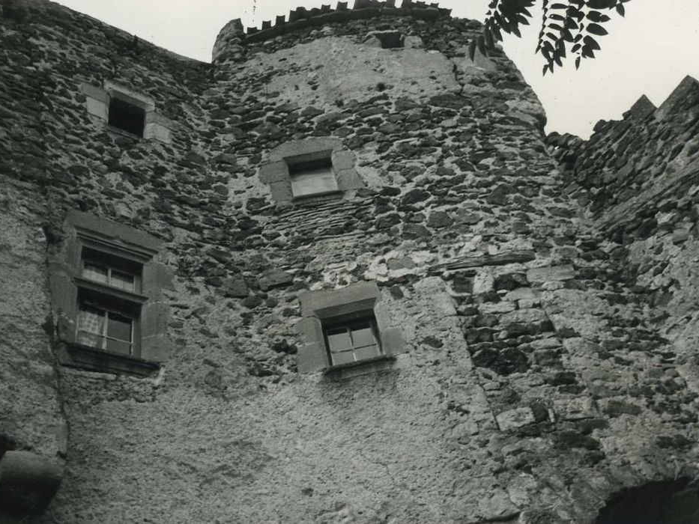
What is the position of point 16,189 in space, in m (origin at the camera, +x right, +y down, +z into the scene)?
(-2.65, -0.58, 6.94)

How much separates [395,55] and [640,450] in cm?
631

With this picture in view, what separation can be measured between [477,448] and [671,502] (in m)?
1.62

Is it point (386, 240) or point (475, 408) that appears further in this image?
point (386, 240)

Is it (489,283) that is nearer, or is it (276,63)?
(489,283)

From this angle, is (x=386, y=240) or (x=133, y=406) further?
(x=386, y=240)

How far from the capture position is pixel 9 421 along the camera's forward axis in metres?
5.42

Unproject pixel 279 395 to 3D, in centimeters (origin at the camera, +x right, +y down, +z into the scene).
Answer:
(-60, 114, 746)

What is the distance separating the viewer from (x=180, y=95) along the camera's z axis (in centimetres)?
1065

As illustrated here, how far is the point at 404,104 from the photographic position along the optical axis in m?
10.5

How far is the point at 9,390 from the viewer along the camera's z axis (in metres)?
5.56

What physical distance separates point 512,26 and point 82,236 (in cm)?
449

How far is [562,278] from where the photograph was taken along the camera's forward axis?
8355mm

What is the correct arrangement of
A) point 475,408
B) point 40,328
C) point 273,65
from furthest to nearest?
point 273,65
point 475,408
point 40,328

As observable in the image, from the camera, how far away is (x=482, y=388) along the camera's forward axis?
7350mm

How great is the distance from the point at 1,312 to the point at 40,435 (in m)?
0.97

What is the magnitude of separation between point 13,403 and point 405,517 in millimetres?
2913

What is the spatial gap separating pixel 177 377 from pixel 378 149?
12.7 ft

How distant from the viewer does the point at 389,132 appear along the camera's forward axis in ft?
33.2

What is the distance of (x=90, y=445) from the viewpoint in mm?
6362

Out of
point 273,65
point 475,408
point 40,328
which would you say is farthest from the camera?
point 273,65

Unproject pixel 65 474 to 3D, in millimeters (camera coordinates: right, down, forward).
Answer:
(-1974, 1481, 6057)

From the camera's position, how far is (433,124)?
1017 cm
